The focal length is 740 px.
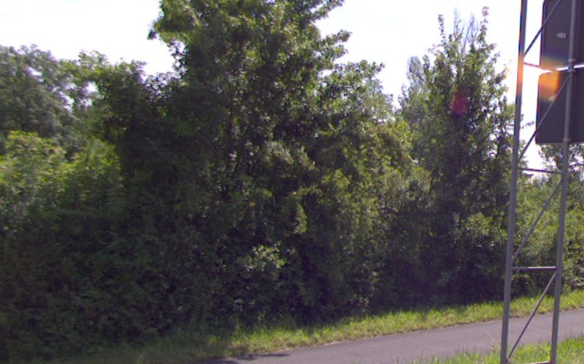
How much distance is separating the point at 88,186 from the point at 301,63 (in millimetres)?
3822

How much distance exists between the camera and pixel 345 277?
13.0 meters

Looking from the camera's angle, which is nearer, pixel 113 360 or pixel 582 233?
pixel 113 360

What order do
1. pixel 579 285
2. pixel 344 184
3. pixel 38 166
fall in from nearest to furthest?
pixel 38 166
pixel 344 184
pixel 579 285

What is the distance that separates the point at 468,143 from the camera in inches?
577

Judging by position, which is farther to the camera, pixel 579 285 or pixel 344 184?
pixel 579 285

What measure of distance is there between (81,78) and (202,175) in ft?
7.18

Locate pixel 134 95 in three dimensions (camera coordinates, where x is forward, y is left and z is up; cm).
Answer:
(1161, 226, 123)

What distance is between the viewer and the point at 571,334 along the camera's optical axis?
9.55 m

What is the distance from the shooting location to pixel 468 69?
15123mm

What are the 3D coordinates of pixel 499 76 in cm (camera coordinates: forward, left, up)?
(1516, -436, 216)

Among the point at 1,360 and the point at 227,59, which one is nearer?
the point at 1,360

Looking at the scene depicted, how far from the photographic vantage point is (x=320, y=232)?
12720 millimetres

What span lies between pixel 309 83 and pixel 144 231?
167 inches

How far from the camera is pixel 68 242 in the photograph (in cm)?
1130

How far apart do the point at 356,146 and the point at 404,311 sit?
2945mm

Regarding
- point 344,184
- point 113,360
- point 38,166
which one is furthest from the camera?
point 344,184

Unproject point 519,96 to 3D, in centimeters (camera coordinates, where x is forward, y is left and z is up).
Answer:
(693, -220, 81)

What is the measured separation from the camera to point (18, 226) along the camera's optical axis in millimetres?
10926

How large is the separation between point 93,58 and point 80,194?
6.90 ft

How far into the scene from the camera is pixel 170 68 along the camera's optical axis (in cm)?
1157

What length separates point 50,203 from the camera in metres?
11.4

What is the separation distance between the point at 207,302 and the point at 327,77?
4680 millimetres
